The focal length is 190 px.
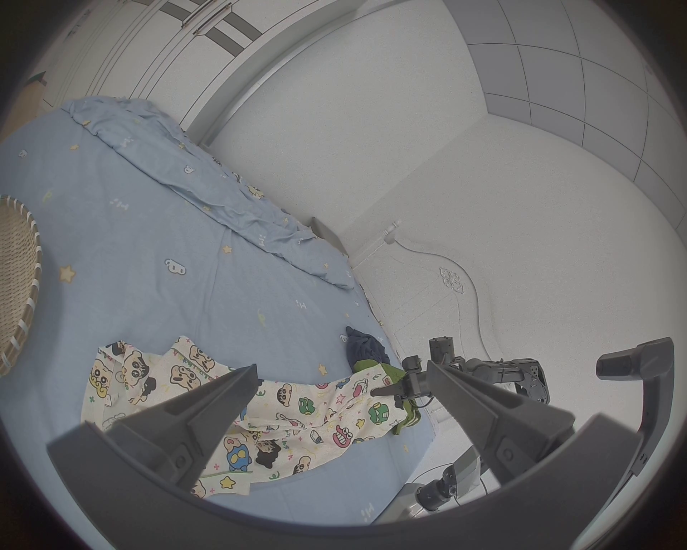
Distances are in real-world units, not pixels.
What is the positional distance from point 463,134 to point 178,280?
103.04 inches

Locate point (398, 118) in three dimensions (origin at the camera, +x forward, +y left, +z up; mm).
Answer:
(1366, -512, 1454)

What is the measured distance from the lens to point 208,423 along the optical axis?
45 mm

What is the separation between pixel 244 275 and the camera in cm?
51.0

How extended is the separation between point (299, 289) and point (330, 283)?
0.312 metres

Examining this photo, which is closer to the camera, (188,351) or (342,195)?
(188,351)

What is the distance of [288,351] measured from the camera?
0.461 m

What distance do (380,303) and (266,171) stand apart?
143.4 cm

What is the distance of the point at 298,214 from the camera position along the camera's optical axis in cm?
176.5

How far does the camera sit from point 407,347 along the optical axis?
3.567 ft

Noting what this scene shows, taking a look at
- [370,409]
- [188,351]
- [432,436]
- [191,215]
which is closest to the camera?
[188,351]

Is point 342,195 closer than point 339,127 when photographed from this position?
No

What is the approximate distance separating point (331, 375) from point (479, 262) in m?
1.113

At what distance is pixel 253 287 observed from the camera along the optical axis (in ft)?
1.672

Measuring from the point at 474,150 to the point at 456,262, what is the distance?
50.33 inches

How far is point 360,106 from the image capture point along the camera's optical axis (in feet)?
4.033

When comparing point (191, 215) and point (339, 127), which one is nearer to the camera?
point (191, 215)

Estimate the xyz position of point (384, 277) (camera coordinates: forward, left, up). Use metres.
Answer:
(1.403, -0.320, -0.017)

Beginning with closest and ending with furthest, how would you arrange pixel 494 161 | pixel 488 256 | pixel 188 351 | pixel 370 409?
pixel 188 351
pixel 370 409
pixel 488 256
pixel 494 161

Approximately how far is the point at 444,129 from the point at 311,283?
2.133 m

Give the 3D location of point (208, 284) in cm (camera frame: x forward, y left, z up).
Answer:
(38.2, 31.9, -2.2)

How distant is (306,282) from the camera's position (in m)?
0.791

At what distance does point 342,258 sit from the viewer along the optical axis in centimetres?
124.7
